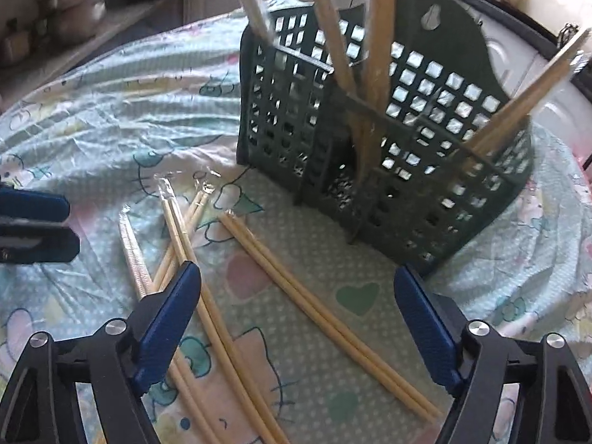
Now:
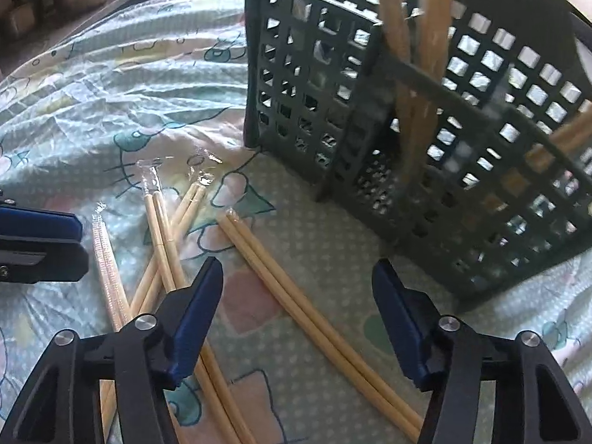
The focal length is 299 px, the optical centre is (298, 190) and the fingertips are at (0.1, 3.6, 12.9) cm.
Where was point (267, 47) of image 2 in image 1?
[255, 87]
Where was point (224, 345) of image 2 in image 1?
[229, 309]
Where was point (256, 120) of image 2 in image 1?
[246, 143]
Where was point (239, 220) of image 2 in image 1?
[236, 218]
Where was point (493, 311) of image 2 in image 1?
[447, 286]
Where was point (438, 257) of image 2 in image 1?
[389, 240]
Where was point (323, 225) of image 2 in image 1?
[300, 221]
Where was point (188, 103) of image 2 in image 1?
[190, 131]
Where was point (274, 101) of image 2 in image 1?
[260, 127]
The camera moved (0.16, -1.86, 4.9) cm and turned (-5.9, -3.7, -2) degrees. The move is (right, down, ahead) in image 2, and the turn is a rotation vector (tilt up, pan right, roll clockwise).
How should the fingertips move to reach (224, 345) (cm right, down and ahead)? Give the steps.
Match in image 1: (229, 309)
Lens distortion: too large to triangulate
Depth by eye ≈ 11.7 cm
Right of the camera ≈ -3.3 cm
Down from the camera ≈ 6.9 cm
From the fingertips = (right, down, depth) - fingertips = (-3.3, 6.9, 11.7) - (0.1, 3.6, 12.9) = (-3.4, 3.3, -1.2) cm
Between the fingers? no
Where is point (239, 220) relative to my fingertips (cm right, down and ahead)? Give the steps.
Match in image 1: (236, 218)
Lens distortion: small
With the camera's turn undone = (236, 218) rotated by (5.9, 3.7, 2) degrees = (256, 185)
Shift in y = 185 - 220 = -35 px
Pixels from centre = 185 - 190 = -5 px
Depth = (focal length × move down - pixels from centre × move ahead) / shift = (299 × (-1.86) - (-5) × 4.9) / (-35) = (-556.14 - (-24.5)) / (-35) = -531.64 / (-35) = 15.2 cm
Right of the camera = (x - centre x) × depth / focal length = (239 - 298) × 15.2 / 299 = -3.0 cm
Down from the camera = (y - centre y) × depth / focal length = (220 - 190) × 15.2 / 299 = 1.5 cm
From the fingertips = (right, down, depth) - fingertips = (-3.0, 1.5, 15.2) - (0.1, 3.6, 12.9) = (-3.1, -2.1, 2.3) cm
Between the fingers? no
